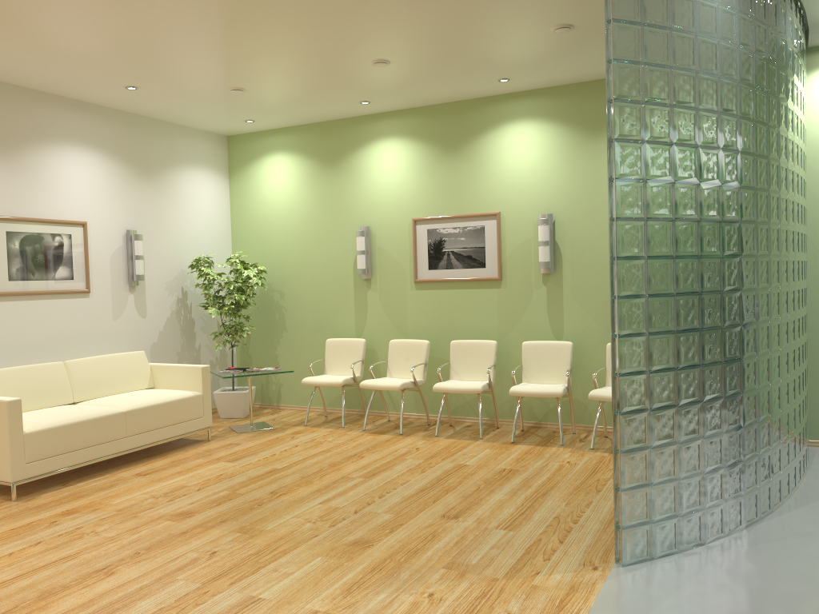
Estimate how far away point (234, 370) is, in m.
7.402
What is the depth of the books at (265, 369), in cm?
745.6
